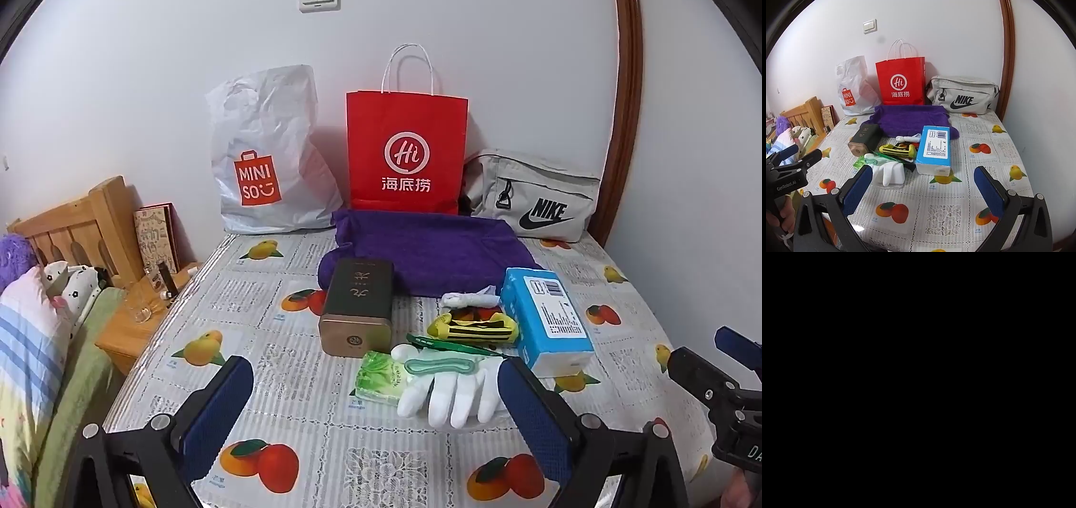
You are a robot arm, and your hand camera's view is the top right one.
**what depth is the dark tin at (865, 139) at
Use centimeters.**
35.8 cm

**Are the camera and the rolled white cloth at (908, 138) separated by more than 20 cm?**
Yes

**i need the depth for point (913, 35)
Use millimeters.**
490 mm

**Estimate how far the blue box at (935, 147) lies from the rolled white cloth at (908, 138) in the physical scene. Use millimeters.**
120 mm

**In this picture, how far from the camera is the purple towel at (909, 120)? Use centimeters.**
54.7 cm

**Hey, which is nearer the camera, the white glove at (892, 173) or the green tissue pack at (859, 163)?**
The white glove

